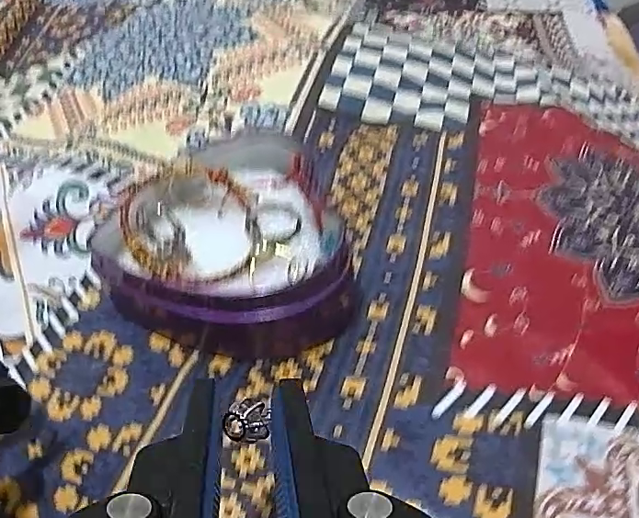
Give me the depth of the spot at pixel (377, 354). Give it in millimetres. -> 195 millimetres
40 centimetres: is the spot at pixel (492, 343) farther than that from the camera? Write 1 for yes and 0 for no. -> 0
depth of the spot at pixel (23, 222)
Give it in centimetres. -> 25.0 centimetres
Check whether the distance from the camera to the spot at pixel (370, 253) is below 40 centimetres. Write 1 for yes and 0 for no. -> 1
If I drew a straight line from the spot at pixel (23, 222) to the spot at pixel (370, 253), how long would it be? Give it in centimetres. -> 16.6 centimetres
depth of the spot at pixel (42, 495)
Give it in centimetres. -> 16.2 centimetres
